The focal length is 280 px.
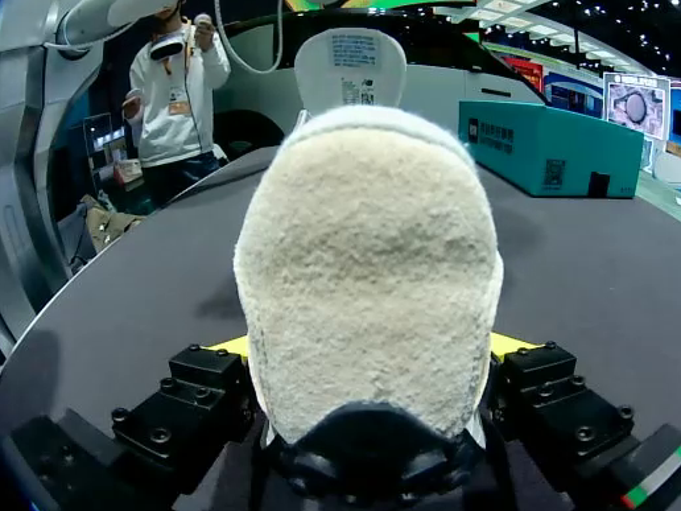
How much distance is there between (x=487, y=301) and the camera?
0.062 metres

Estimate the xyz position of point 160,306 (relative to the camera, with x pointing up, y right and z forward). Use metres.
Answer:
(-0.045, -0.149, 0.193)

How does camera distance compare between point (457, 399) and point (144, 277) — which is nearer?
point (457, 399)

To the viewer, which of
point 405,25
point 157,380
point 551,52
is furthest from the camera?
point 551,52

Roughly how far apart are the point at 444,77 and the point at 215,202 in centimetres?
251.2

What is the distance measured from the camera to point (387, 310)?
0.199ft

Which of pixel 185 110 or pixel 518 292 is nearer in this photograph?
pixel 518 292

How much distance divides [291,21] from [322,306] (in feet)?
9.592

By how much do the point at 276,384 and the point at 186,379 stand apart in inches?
1.31

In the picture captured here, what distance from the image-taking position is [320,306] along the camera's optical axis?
6.3cm

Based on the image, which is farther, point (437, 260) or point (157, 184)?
point (157, 184)

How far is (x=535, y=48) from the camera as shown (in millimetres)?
2957

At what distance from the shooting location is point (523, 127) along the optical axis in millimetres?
331

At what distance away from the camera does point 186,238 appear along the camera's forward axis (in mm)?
305

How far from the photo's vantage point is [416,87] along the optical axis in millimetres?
2122

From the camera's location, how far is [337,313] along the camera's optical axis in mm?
62

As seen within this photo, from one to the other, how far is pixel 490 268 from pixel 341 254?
0.120 ft

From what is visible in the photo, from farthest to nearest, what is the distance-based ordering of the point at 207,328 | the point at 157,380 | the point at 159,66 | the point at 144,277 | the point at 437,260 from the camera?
the point at 159,66, the point at 144,277, the point at 207,328, the point at 157,380, the point at 437,260

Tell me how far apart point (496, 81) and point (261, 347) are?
2.981 meters

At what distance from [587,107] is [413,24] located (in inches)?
176.78

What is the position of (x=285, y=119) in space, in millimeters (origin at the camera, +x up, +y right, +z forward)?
(1230, -531, 2328)

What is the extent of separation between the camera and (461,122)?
0.587 m

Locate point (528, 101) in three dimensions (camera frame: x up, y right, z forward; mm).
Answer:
(1561, 1889, 2053)
